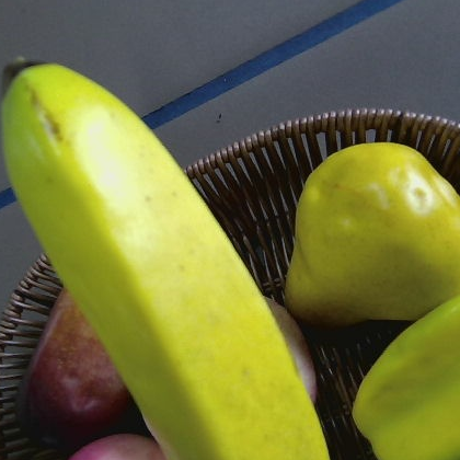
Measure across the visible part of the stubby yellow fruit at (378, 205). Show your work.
Actual size ≈ 7.1 cm
Edges: (373, 142), (389, 319)
Size in the image = √((389 - 373)² + (319 - 142)²) = 178 px
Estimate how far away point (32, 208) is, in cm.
10.2
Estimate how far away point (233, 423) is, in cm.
10.3
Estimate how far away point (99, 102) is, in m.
0.104
